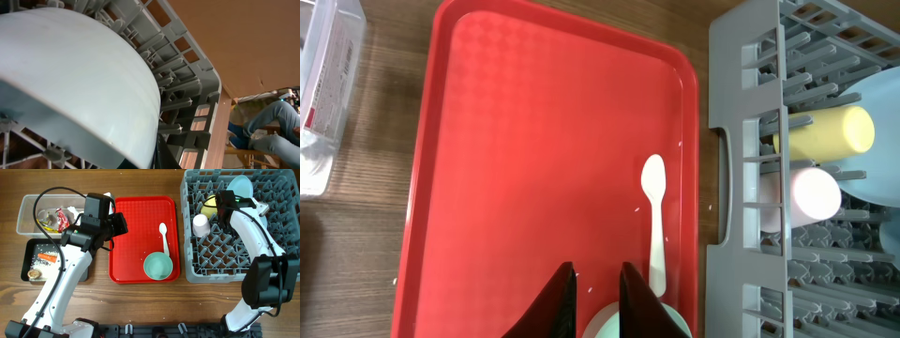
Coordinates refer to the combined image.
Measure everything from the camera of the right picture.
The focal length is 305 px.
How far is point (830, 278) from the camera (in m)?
0.434
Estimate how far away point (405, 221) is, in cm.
25.9
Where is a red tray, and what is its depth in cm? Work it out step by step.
Position in the image: (535, 141)
Endpoints: (413, 169), (697, 169)
Size in pixels = 697 - 413 = 284 px
Actual size ~ 29.9 cm
Distance = focal length * actual size / size in pixels = 305 * 29.9 / 284 = 32.1 cm
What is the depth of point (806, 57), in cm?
40.4
